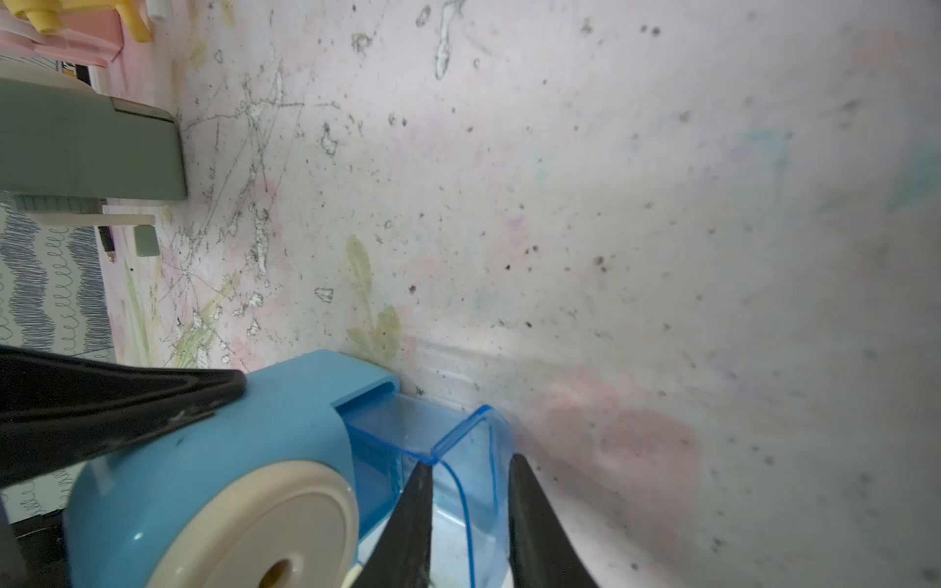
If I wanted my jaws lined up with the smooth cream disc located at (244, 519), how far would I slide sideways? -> Left: 5.1 cm.
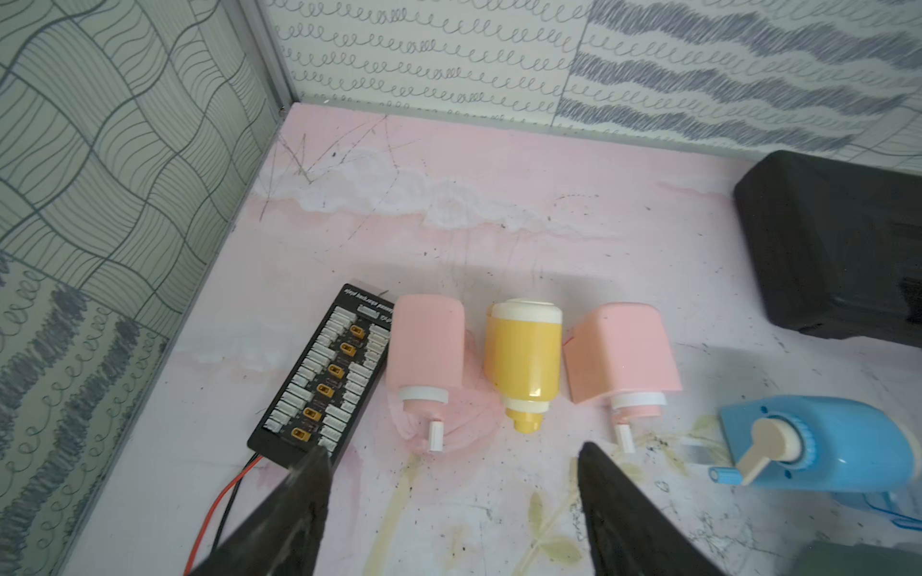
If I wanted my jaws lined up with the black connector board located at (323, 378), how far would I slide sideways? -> Left: 10.9 cm.
